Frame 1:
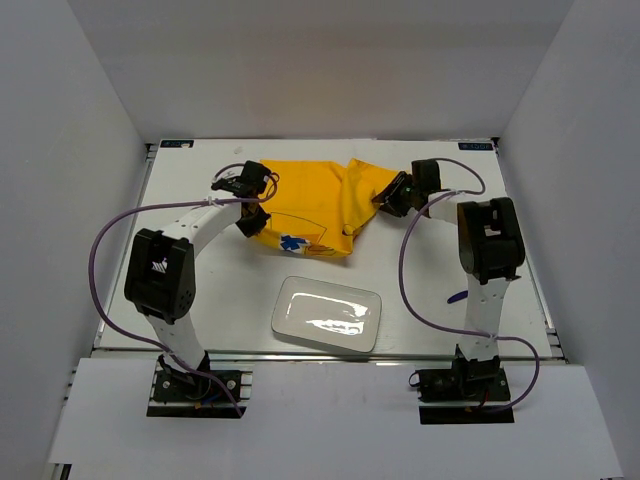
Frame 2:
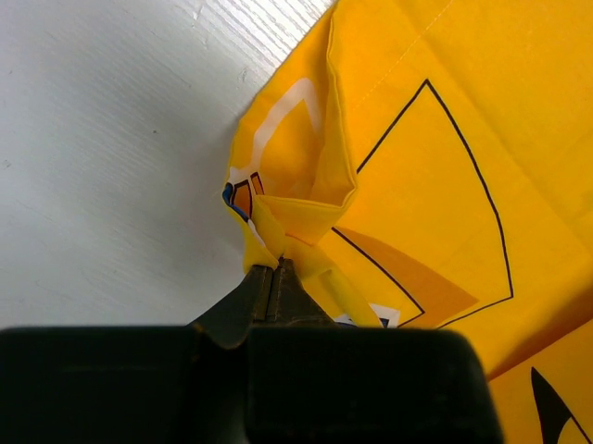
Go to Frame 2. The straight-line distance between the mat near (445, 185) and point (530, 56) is 8 centimetres.
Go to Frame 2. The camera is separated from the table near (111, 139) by 18 centimetres.
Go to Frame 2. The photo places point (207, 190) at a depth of 20 centimetres.
